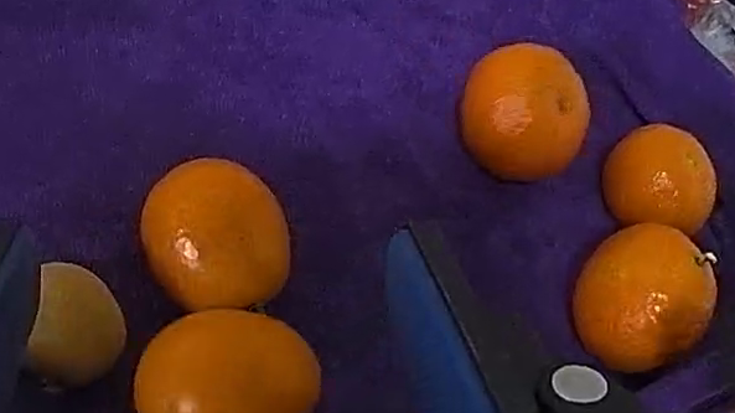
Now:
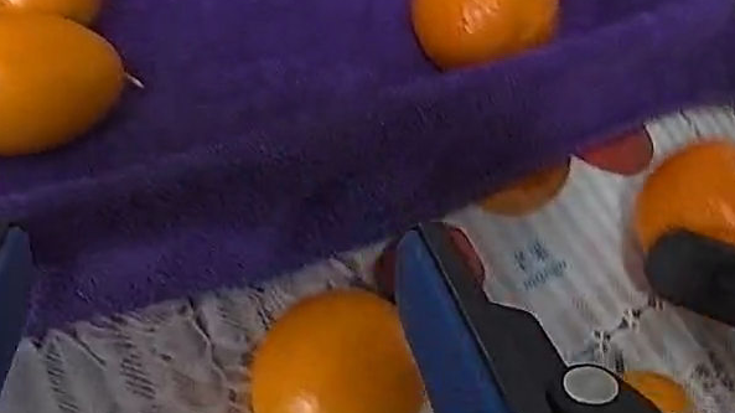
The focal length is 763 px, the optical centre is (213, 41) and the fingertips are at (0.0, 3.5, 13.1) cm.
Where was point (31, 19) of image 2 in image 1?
[232, 320]
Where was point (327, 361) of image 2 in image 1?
out of view
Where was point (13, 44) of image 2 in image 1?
[216, 360]
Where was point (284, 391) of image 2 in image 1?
out of view
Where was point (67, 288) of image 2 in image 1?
out of view
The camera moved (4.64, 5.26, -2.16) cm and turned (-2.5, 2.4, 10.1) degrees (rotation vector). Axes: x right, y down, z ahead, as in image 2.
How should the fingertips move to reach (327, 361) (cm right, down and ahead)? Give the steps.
Same point in image 1: out of view, so can't triangulate
Depth by eye ≈ 12.6 cm
Right of the camera ≈ 2.0 cm
Down from the camera ≈ 5.7 cm
From the fingertips = (right, down, depth) − fingertips = (2.0, 5.7, 12.6) − (0.0, 3.5, 13.1) = (2.0, 2.2, -0.5) cm
Would the fingertips close on that exact spot? no
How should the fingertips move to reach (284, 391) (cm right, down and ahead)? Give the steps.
Same point in image 1: out of view, so can't triangulate
Depth by eye ≈ 12.5 cm
Right of the camera ≈ 1.3 cm
Down from the camera ≈ 6.2 cm
From the fingertips = (right, down, depth) − fingertips = (1.3, 6.2, 12.5) − (0.0, 3.5, 13.1) = (1.3, 2.7, -0.6) cm
Would the fingertips close on that exact spot? no
